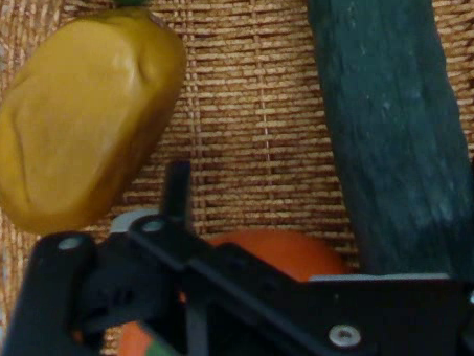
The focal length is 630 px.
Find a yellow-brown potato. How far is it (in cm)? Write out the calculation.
Pixel: (85, 111)
Edges: (12, 220), (150, 14)
Apparent span = √((150 − 12)² + (220 − 14)²) = 248 px
Physical span ≈ 8.5 cm
Depth = focal length × physical span / apparent span = 630 × 8.5 / 248 = 21.6 cm
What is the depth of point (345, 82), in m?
0.19
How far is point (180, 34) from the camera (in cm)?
25.2
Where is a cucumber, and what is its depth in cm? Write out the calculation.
Pixel: (389, 102)
Edges: (320, 83), (444, 58)
Apparent span = √((444 − 320)² + (83 − 58)²) = 126 px
Physical span ≈ 3.8 cm
Depth = focal length × physical span / apparent span = 630 × 3.8 / 126 = 19.0 cm
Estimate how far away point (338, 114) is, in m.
0.20
